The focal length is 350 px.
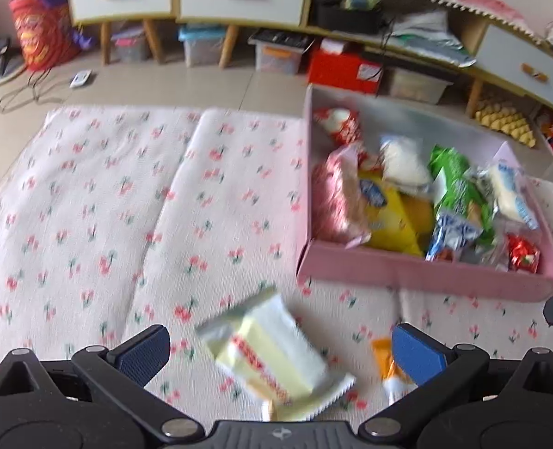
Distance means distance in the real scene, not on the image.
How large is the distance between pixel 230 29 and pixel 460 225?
0.958 metres

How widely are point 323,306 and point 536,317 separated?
0.215m

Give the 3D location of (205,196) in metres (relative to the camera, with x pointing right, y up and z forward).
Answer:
(-0.059, 0.024, 0.283)

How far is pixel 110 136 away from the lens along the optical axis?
0.321 metres

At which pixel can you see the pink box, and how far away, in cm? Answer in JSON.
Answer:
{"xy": [422, 274], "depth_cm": 22.7}

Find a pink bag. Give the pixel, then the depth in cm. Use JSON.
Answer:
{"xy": [337, 201], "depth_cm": 23.7}

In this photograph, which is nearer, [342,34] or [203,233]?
[203,233]

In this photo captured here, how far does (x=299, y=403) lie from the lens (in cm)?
18.0

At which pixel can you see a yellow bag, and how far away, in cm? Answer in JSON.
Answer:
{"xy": [390, 220], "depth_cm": 25.7}

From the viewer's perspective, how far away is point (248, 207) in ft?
0.921

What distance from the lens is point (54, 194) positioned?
0.269 meters

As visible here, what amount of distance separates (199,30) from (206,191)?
0.909m

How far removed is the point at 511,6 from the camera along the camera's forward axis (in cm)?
80.1

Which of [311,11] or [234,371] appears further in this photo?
[311,11]

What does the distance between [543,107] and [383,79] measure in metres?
0.808

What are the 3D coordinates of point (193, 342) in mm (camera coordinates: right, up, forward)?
(-54, -76, 209)

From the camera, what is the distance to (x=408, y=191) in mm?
264

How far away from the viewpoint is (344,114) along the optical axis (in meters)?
0.322

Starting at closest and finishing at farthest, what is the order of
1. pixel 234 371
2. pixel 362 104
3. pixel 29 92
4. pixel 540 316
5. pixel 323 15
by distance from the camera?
pixel 234 371, pixel 540 316, pixel 362 104, pixel 323 15, pixel 29 92

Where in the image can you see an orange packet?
[386,365]

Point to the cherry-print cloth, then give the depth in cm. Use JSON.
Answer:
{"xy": [99, 220], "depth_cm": 25.8}

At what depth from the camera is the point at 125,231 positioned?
0.835 feet
